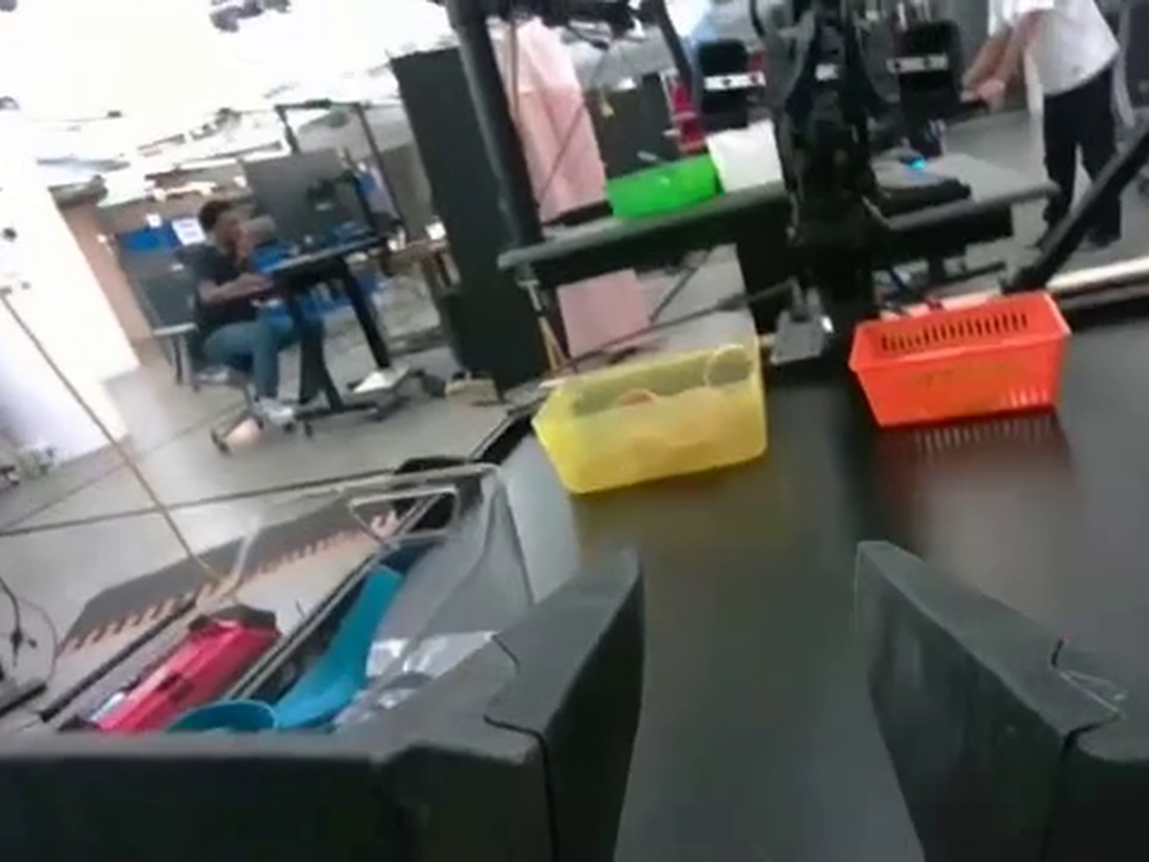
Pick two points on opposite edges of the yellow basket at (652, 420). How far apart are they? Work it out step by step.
True size: about 17.8 cm
Opposite edges: (542, 441), (763, 398)
Apparent size = sqrt((763 - 542)^2 + (441 - 398)^2) = 225 px
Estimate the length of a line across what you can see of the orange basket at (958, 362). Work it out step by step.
True size: about 14.0 cm
Opposite edges: (860, 380), (1063, 346)
Apparent size = sqrt((1063 - 860)^2 + (380 - 346)^2) = 206 px
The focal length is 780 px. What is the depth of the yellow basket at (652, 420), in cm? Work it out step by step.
Distance = focal length * true size / apparent size = 780 * 17.8 / 225 = 61.7 cm
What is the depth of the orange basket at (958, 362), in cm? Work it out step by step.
Distance = focal length * true size / apparent size = 780 * 14.0 / 206 = 53.0 cm
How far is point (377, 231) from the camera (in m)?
4.279
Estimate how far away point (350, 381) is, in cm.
497.7
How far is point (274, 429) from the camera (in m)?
5.077
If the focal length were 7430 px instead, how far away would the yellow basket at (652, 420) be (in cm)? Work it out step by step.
Distance = focal length * true size / apparent size = 7430 * 17.8 / 225 = 587.8 cm
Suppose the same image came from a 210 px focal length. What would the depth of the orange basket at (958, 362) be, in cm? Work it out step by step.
Distance = focal length * true size / apparent size = 210 * 14.0 / 206 = 14.3 cm
